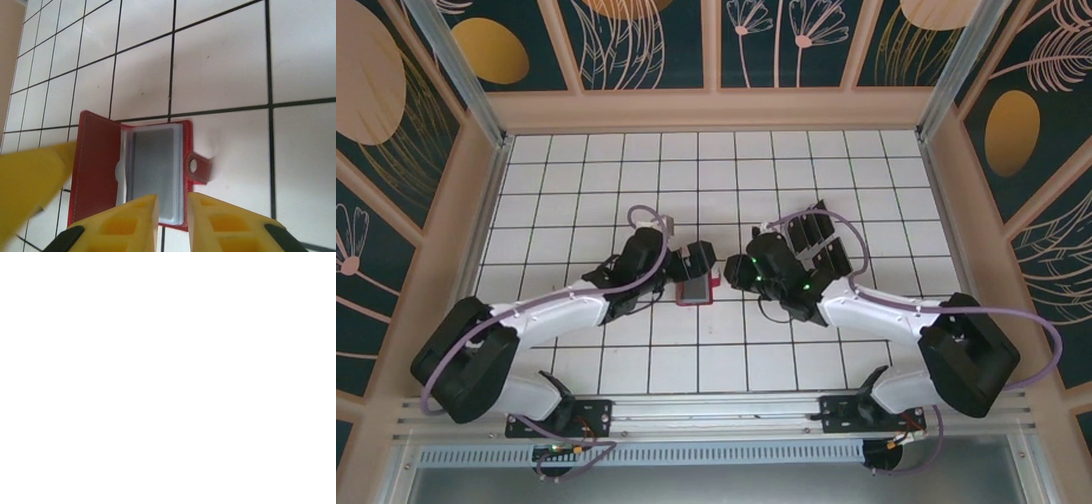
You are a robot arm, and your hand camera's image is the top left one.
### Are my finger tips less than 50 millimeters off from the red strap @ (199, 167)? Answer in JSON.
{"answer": false}

